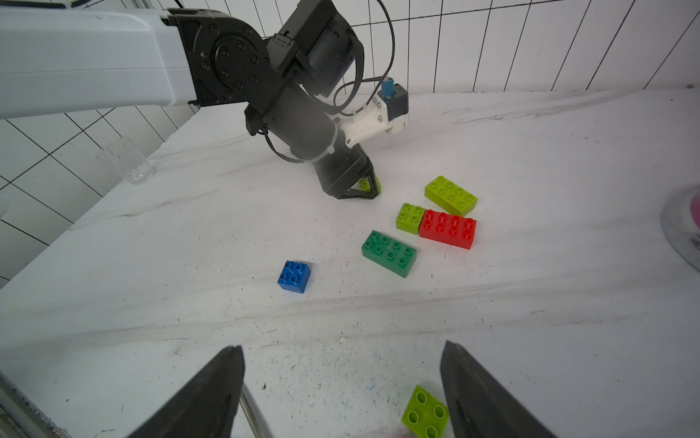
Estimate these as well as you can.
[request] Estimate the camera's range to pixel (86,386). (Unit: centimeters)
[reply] 30.4 cm
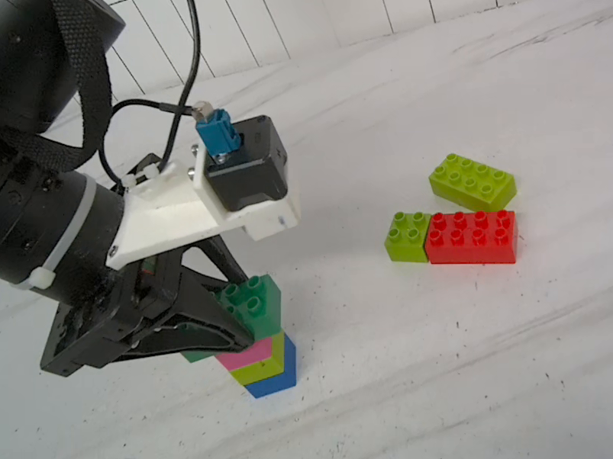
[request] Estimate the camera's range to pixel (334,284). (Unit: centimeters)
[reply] 42.0 cm
